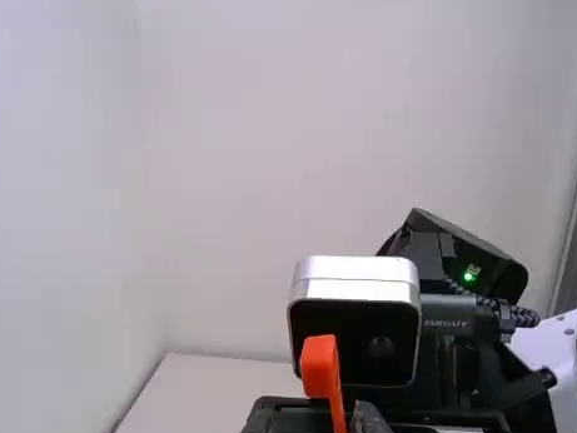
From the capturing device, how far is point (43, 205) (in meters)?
0.64

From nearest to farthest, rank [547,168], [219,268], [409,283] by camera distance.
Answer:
[409,283]
[547,168]
[219,268]

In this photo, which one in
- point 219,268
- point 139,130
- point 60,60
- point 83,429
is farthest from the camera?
point 219,268

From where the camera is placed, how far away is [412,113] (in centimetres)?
83.8

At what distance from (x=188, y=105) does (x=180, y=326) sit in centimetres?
45.0

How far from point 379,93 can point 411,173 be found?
14.9 centimetres

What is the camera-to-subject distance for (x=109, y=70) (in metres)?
0.80

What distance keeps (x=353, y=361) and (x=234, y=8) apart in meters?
0.78

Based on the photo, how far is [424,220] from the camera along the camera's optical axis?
0.26 m

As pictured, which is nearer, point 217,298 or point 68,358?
point 68,358

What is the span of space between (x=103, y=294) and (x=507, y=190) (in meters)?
0.71

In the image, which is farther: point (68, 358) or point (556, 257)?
point (556, 257)

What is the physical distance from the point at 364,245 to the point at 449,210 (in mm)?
167

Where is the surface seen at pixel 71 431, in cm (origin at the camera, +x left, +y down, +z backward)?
(31.8, 31.5, -70.6)

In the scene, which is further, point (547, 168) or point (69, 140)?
point (547, 168)

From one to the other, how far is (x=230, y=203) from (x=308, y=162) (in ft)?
0.55

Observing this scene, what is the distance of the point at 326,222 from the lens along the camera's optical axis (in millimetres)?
914

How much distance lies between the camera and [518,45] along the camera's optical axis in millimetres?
784

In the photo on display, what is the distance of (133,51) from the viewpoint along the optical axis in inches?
34.38

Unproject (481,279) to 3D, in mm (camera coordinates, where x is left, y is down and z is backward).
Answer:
(-99, 32, -244)

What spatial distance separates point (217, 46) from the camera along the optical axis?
0.85 meters

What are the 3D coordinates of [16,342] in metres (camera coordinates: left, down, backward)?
(0.327, 0.152, -0.590)

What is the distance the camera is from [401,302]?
0.15m
